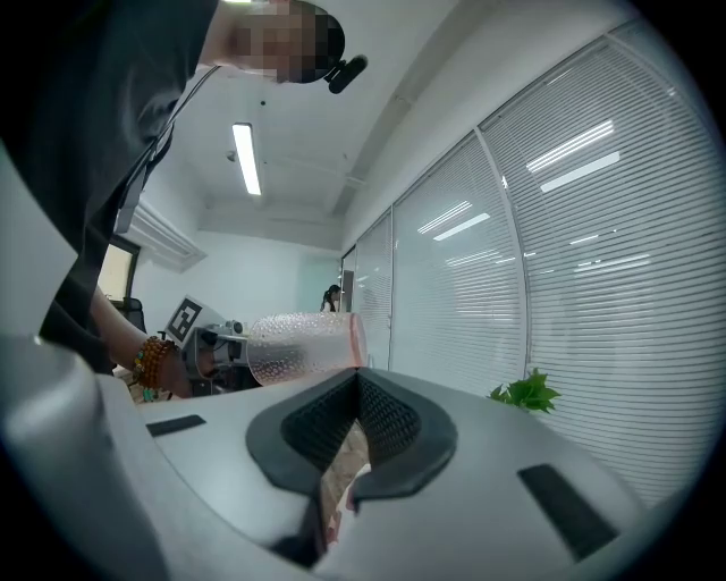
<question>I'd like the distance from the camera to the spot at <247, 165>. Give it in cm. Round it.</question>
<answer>That's 160 centimeters.</answer>
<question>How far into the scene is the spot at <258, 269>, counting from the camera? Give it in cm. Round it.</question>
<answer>Around 297 centimeters.</answer>
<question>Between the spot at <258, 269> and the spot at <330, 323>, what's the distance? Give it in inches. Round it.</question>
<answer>Just about 136 inches.</answer>
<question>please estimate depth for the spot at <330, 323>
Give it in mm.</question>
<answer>Roughly 145 millimeters from the viewpoint.</answer>
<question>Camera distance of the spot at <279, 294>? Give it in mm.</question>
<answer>Its depth is about 3040 millimeters.</answer>
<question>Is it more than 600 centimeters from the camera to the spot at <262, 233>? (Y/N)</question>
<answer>N</answer>
